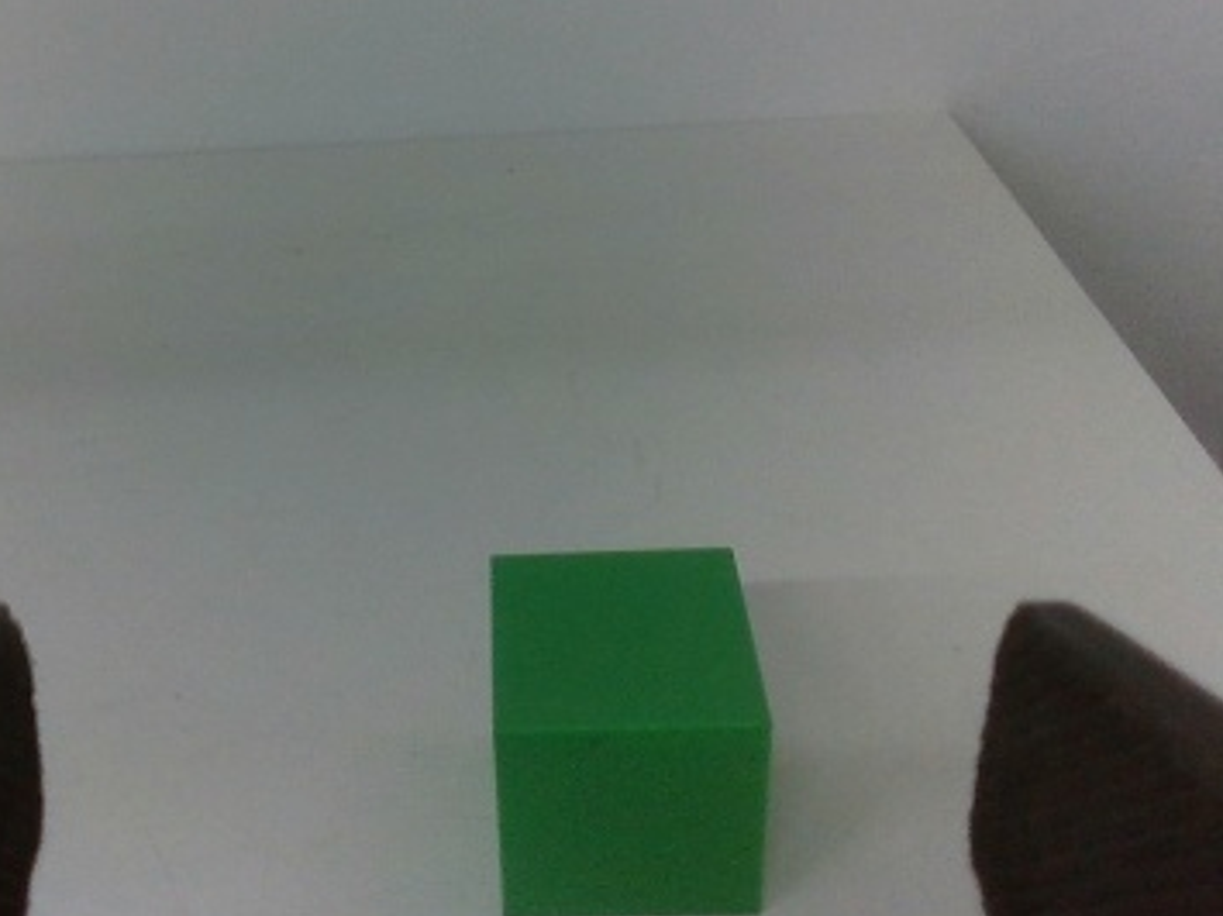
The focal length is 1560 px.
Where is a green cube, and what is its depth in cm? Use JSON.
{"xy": [625, 666], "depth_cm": 29.9}
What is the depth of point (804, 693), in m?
0.371
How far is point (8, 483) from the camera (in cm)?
45.4
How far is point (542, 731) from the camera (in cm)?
28.6
